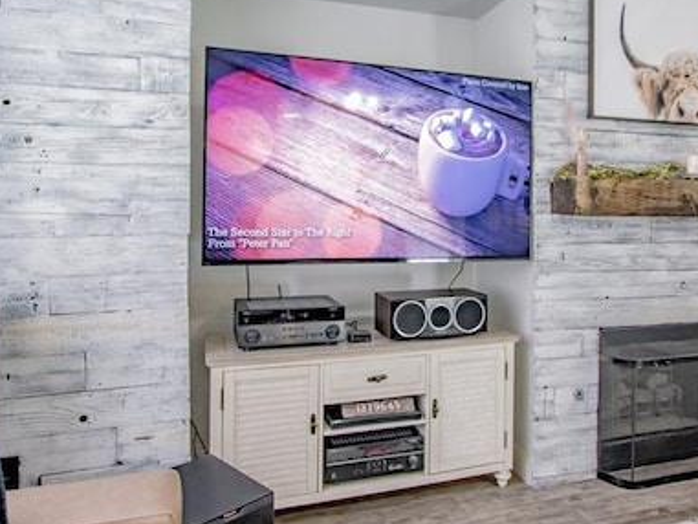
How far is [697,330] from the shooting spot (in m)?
2.86

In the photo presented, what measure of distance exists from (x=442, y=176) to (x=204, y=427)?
5.37 ft

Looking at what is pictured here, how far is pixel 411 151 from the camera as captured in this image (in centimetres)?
252

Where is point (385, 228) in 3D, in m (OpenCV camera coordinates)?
(0.17, -0.16, 2.53)

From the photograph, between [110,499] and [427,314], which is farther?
[427,314]

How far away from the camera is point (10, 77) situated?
2.09 meters

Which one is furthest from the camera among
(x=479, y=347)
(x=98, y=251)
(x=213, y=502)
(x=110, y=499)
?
(x=479, y=347)

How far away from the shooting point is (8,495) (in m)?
1.50

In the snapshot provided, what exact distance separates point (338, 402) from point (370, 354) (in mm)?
240

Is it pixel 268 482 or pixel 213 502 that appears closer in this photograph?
pixel 213 502

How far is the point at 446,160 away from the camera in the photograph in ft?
8.33

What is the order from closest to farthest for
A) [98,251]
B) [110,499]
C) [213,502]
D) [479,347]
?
[110,499], [213,502], [98,251], [479,347]

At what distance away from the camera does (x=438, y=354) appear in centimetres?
256

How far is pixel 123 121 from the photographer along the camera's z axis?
86.1 inches

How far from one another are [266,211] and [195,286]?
708mm

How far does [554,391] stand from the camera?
8.92 ft

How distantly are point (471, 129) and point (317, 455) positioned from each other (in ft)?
5.19

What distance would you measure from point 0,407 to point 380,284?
1701 millimetres

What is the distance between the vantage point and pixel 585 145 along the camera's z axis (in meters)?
2.59

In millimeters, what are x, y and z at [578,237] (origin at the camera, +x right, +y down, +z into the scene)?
(1129, -123, 2698)

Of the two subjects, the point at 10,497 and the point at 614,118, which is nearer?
the point at 10,497

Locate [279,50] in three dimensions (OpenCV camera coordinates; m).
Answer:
(-0.35, -1.09, 2.86)

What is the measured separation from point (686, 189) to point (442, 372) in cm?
150
